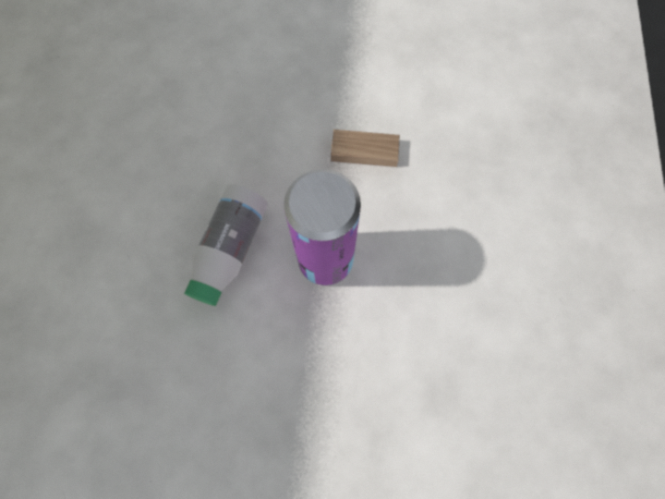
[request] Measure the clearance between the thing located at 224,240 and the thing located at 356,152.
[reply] 8.3 centimeters
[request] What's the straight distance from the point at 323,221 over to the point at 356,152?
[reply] 17.4 centimeters
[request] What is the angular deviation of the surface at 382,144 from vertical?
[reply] 90°
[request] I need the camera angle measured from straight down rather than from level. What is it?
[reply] 18°
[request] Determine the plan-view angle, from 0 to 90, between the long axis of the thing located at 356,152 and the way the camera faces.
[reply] 84°
